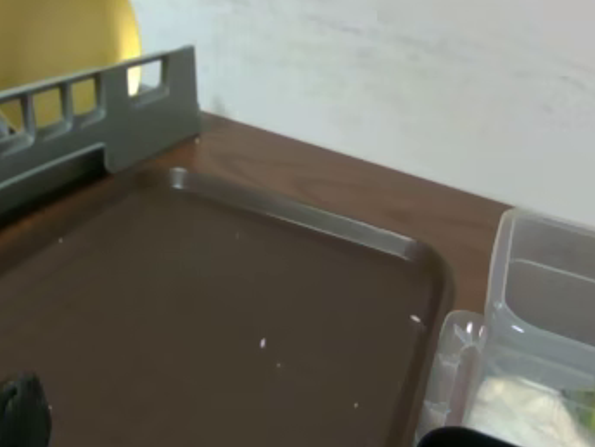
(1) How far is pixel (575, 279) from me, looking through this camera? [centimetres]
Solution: Approximately 35.0 centimetres.
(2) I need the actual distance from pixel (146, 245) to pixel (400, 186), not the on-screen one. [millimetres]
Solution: Approximately 288 millimetres.
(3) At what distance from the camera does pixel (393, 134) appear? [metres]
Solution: Approximately 0.627 metres.
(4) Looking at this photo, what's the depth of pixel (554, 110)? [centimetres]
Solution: Approximately 54.5 centimetres.
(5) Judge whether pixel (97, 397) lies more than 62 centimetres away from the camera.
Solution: No.
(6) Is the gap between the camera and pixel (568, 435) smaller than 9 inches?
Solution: No.
